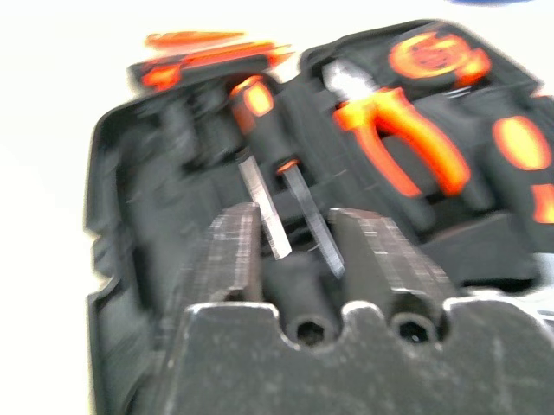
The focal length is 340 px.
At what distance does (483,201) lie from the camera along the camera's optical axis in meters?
0.177

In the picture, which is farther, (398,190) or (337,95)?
(337,95)

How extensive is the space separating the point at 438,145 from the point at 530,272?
80mm

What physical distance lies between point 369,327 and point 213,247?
3.4 cm

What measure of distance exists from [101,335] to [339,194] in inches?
5.45

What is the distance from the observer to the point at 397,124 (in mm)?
212

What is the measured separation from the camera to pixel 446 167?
19.0 cm

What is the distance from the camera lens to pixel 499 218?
0.171m

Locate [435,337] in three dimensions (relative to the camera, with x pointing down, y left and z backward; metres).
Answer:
(0.022, -0.027, -0.056)

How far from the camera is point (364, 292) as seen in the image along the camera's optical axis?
72 mm

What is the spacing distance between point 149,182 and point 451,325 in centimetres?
20.2

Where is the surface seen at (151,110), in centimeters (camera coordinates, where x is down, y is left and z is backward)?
(-6.8, 8.5, -23.9)

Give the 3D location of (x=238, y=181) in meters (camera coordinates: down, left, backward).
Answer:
(-0.015, 0.021, -0.208)

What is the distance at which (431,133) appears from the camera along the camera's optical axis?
0.661 ft

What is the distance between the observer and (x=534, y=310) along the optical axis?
0.482 ft

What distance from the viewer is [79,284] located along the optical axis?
19.8 centimetres

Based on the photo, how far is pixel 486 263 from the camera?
0.528ft

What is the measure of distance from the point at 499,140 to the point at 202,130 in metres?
0.184

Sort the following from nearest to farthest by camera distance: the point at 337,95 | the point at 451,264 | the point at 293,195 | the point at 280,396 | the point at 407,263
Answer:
the point at 280,396 → the point at 407,263 → the point at 451,264 → the point at 293,195 → the point at 337,95

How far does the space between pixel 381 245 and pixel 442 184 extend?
0.469 feet

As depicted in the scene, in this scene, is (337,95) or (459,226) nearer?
(459,226)

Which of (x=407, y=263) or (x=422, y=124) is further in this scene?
(x=422, y=124)

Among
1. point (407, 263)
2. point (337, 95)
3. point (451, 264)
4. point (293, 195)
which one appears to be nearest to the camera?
point (407, 263)
